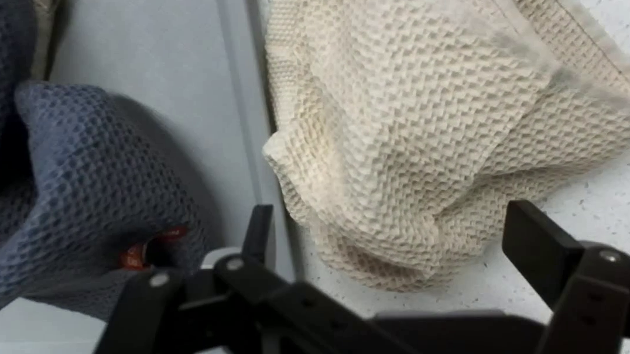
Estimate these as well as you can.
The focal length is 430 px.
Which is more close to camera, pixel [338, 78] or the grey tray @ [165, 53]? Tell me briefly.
Depth-wise, of pixel [338, 78] and the grey tray @ [165, 53], the nearer is pixel [338, 78].
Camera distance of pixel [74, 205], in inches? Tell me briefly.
From where the picture was taken, pixel [74, 205] is about 7.0 inches away.
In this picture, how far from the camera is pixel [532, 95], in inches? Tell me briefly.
Pixel [532, 95] is at a depth of 6.7 inches.
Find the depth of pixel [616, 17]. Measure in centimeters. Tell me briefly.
In camera coordinates, pixel [616, 17] has a depth of 21.2 centimeters.
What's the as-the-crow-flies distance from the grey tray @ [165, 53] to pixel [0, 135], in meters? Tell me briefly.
The grey tray @ [165, 53] and pixel [0, 135] are 0.092 meters apart.
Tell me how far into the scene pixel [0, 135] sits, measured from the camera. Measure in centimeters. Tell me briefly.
The distance between the lens and pixel [0, 135] is 20.5 centimeters.
